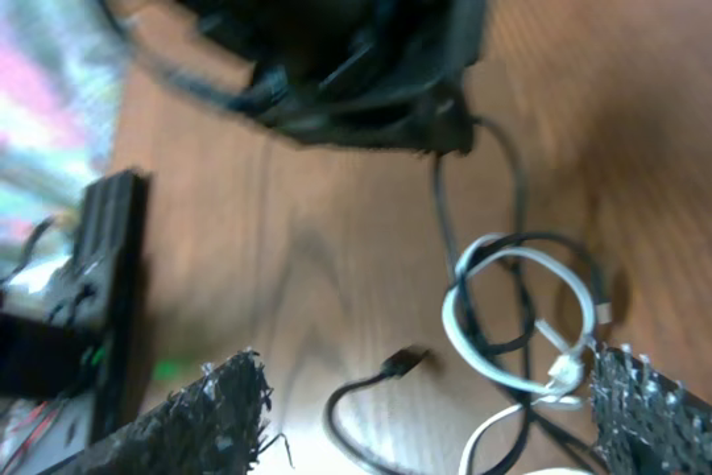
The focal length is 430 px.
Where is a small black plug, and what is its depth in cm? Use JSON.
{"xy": [409, 356], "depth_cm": 29.9}
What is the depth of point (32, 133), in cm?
79.5
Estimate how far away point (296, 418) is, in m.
0.30
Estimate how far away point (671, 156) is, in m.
0.31
